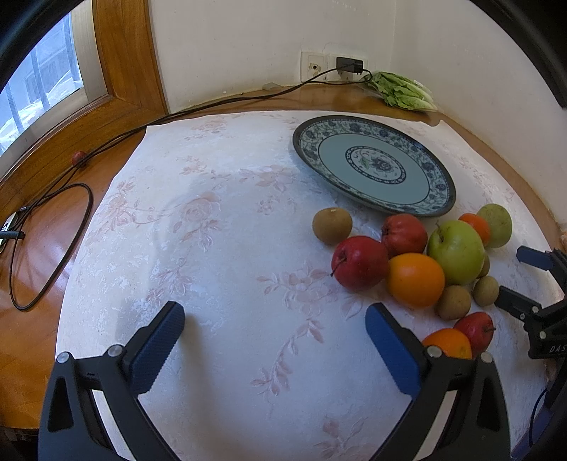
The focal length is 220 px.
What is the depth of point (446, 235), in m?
0.11
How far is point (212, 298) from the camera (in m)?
0.12
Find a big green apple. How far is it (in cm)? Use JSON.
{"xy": [455, 245], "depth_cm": 10.1}
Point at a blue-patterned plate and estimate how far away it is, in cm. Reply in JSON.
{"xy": [372, 162], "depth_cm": 19.7}
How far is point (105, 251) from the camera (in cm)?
13.5
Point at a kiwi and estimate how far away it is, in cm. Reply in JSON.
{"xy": [453, 304], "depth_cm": 9.6}
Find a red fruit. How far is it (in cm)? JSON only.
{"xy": [359, 265], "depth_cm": 10.2}
